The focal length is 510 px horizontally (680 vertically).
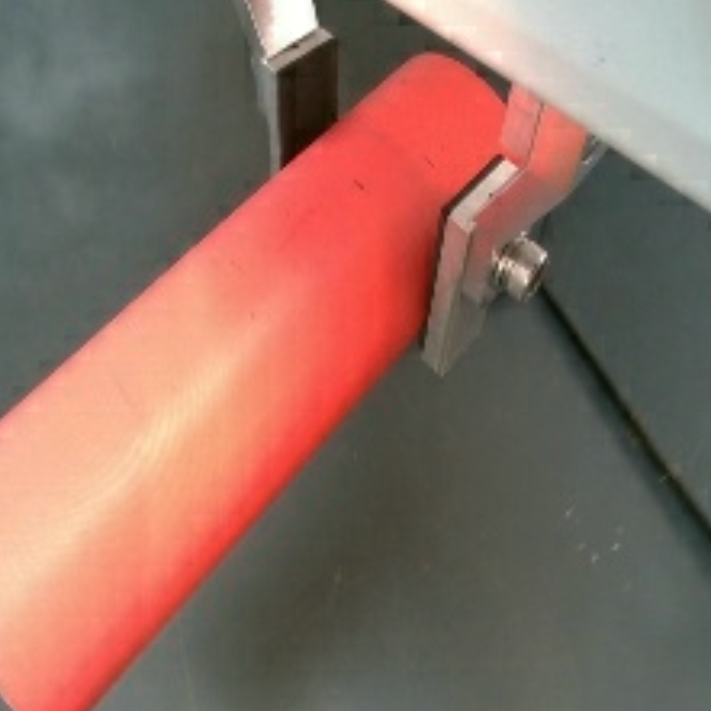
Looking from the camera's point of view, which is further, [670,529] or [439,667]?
[670,529]

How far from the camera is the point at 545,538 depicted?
0.833 feet

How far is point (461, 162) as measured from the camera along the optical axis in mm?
142

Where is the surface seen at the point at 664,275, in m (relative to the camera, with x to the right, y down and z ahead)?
(0.168, -0.033, 0.279)

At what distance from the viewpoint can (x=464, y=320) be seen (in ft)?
0.419

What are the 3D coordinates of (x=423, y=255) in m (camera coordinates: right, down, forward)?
(0.018, -0.020, 0.137)

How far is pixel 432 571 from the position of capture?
0.810 ft

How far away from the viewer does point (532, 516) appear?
10.24 inches

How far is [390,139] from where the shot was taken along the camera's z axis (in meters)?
0.140

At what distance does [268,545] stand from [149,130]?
0.171 m

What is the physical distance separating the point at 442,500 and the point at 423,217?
0.511ft

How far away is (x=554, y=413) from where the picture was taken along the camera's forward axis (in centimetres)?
29.0

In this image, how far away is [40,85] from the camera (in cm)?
23.9

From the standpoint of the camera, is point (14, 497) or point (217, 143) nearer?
point (14, 497)

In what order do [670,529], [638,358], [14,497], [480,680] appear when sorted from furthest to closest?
[638,358], [670,529], [480,680], [14,497]

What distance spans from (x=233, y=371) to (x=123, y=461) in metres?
0.027

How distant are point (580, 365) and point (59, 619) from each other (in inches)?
11.32

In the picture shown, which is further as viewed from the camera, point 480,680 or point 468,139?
point 480,680

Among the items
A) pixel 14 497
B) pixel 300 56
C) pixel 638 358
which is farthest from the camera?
pixel 638 358

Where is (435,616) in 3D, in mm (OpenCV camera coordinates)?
(38, 92, 236)

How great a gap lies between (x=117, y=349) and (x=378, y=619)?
168 mm

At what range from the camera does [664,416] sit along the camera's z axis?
0.880 feet

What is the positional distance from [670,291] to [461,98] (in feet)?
0.626
